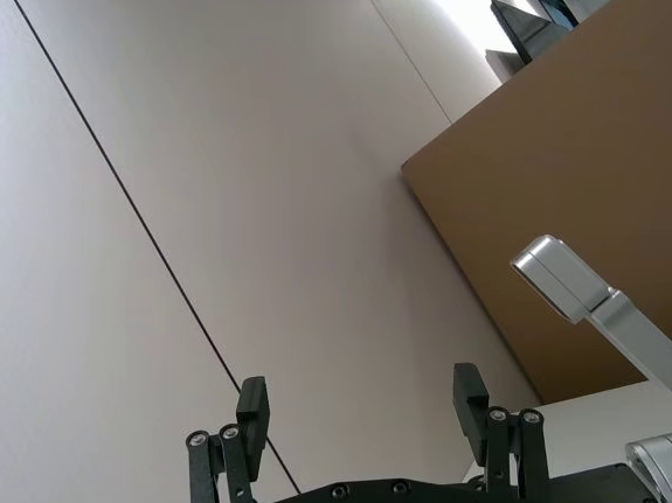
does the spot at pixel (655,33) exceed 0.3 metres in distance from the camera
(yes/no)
yes
